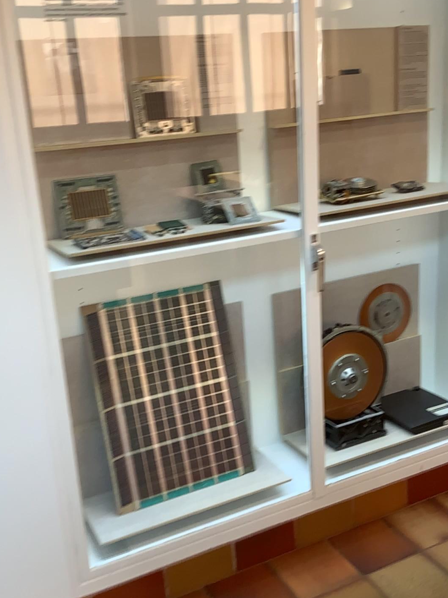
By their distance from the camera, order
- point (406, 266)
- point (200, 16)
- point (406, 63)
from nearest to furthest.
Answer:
point (200, 16)
point (406, 63)
point (406, 266)

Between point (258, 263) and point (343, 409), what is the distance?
674mm

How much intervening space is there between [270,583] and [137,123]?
1.58 m

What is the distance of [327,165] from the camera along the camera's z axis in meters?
2.55

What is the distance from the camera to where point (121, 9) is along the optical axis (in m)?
2.09

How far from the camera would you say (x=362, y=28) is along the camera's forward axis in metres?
2.51

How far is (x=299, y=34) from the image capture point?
214 cm

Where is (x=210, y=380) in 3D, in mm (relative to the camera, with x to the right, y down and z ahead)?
(-49, 296, 2462)

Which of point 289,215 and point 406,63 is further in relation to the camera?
point 406,63

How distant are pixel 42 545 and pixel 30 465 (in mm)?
267

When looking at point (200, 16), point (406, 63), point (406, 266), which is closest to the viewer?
point (200, 16)

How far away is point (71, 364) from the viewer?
7.53ft

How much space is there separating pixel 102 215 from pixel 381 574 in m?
1.51

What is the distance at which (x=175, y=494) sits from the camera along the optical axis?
7.81 ft

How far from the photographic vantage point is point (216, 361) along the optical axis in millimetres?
2477

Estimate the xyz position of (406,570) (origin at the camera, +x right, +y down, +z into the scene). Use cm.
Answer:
(61, 91, 230)

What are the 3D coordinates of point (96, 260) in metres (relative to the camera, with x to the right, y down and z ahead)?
(-0.37, -0.11, 1.95)

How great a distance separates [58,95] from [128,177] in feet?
1.10

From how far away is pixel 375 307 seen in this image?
9.16 ft

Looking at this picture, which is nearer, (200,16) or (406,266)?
(200,16)

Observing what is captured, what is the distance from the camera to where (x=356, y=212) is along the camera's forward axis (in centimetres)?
229

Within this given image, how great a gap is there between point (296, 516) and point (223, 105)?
4.83 feet
